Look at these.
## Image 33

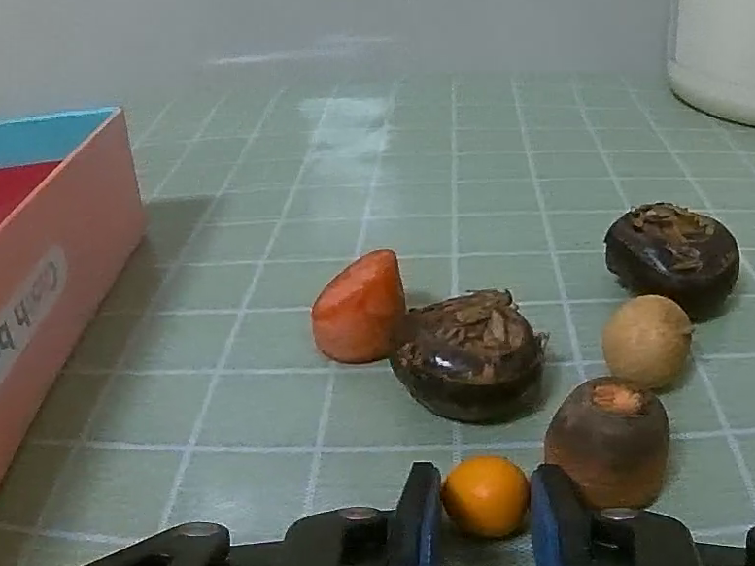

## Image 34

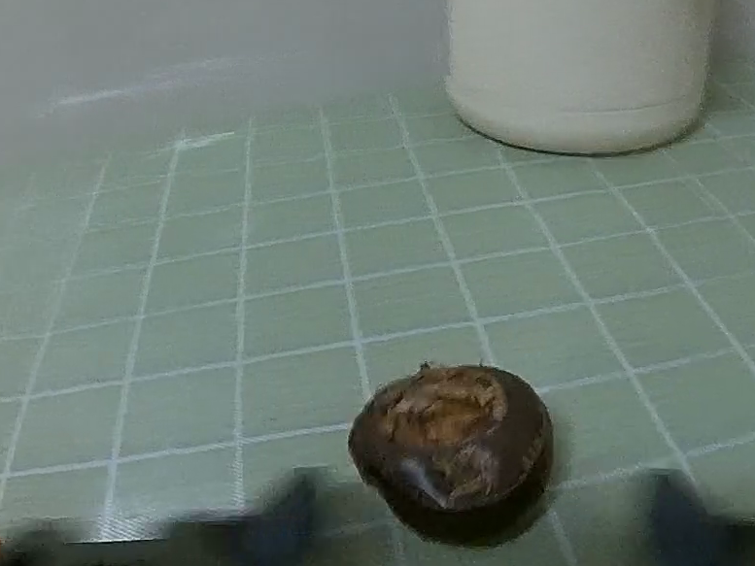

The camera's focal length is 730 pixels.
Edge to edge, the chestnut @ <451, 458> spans 42 millimeters.
